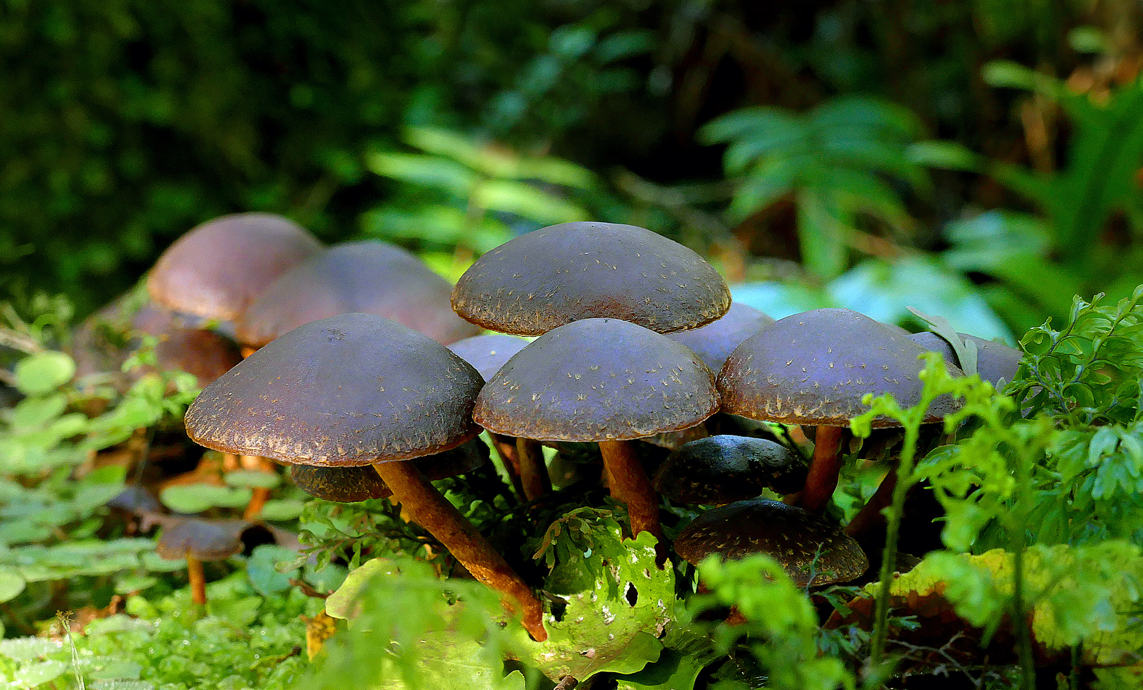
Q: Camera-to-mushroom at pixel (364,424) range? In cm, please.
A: The distance from the camera to the mushroom at pixel (364,424) is 16.3 cm.
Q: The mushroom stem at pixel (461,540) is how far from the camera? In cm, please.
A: The mushroom stem at pixel (461,540) lies at roughly 18.9 cm from the camera.
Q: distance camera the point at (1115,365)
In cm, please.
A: The camera sees the point at (1115,365) at a depth of 17.5 cm.
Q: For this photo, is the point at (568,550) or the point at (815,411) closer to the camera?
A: From the camera's viewpoint, the closer of the point at (568,550) and the point at (815,411) is the point at (815,411).
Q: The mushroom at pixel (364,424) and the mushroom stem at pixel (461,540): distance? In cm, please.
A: The mushroom at pixel (364,424) and the mushroom stem at pixel (461,540) sit about 3.5 cm from each other.
